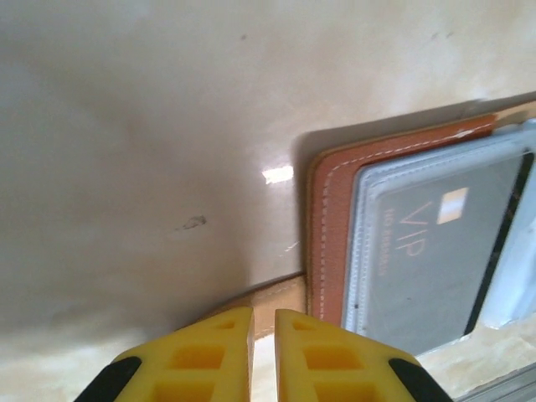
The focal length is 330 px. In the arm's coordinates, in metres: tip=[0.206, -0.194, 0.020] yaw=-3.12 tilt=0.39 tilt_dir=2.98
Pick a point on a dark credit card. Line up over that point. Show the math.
Dark credit card: pixel (431, 243)
Where the gripper would land: (254, 303)
Offset right in the picture ≈ 0.055 m
Offset up in the picture ≈ 0.015 m
Picture right, in the arm's axes = (cos(yaw), sin(yaw)) = (cos(-3.12), sin(-3.12)) = (-1.000, -0.022)
Picture up, in the arm's axes = (-sin(yaw), cos(yaw)) = (0.022, -1.000)
Move = offset right × picture right + offset up × picture up = 0.055 × (-1.000, -0.022) + 0.015 × (0.022, -1.000) = (-0.055, -0.016) m
New position = tip + move = (0.206, -0.194) + (-0.055, -0.016) = (0.151, -0.210) m
Length of the move = √((-0.055)² + (-0.016)²) = 0.057 m
Already lined up (within 0.02 m)? 0.057 ≥ 0.02, so no
